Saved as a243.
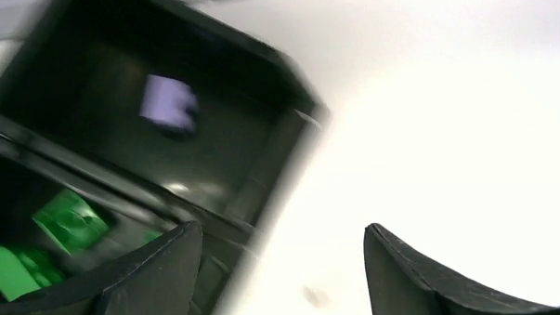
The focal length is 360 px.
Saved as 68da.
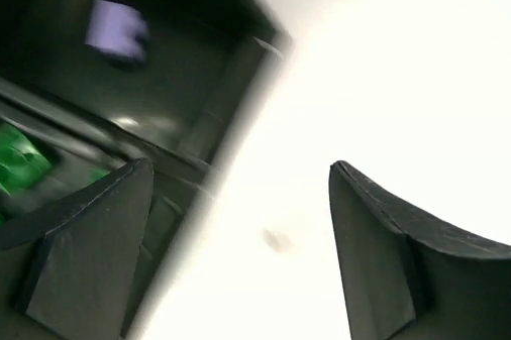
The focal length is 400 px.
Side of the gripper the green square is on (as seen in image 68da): left
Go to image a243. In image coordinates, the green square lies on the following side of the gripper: left.
